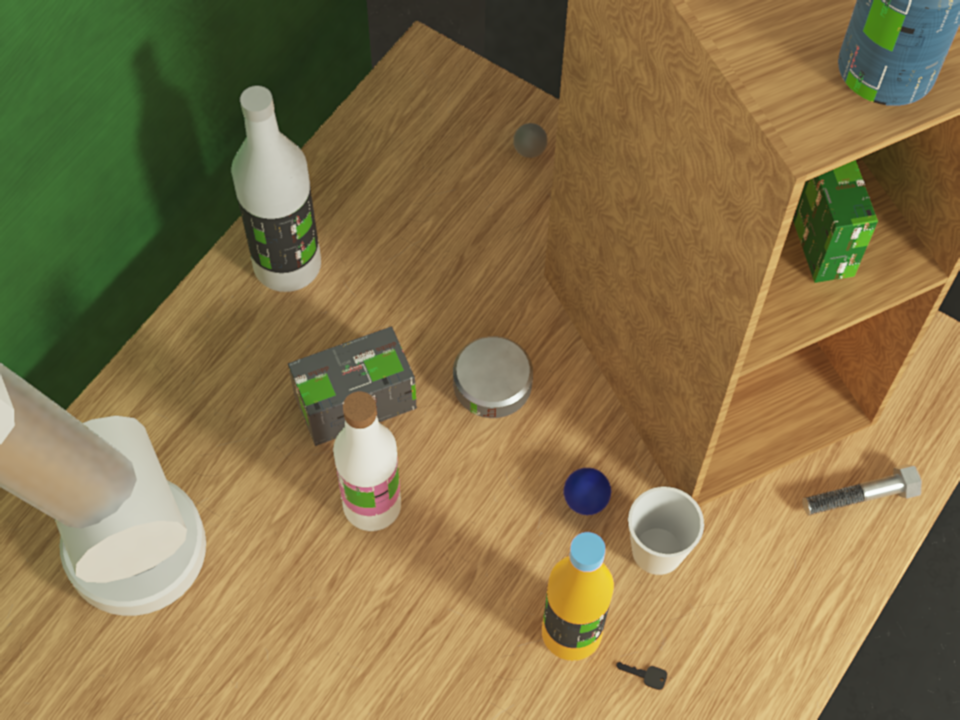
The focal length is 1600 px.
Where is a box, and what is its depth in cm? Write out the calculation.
Position in the image: (349, 374)
Edge pixels: (299, 405), (408, 365)
Apparent size = sqrt((408 - 299)^2 + (405 - 365)^2) = 116 px
True size: about 11.8 cm
Distance from the camera = focal length * true size / apparent size = 1600 * 11.8 / 116 = 162.8 cm
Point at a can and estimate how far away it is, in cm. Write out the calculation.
Position in the image: (492, 377)
Edge pixels: (493, 336), (493, 417)
Apparent size = 417 - 336 = 81 px
True size: about 8.8 cm
Distance from the camera = focal length * true size / apparent size = 1600 * 8.8 / 81 = 173.8 cm
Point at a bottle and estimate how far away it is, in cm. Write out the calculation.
Position in the image: (275, 199)
Edge pixels: (237, 195), (308, 181)
Apparent size = sqrt((308 - 237)^2 + (195 - 181)^2) = 72 px
True size: about 7.3 cm
Distance from the camera = focal length * true size / apparent size = 1600 * 7.3 / 72 = 162.2 cm
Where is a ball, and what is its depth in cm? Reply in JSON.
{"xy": [530, 140], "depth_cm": 182.3}
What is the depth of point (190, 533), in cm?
160.0
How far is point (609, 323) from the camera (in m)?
1.633
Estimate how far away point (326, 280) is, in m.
1.777
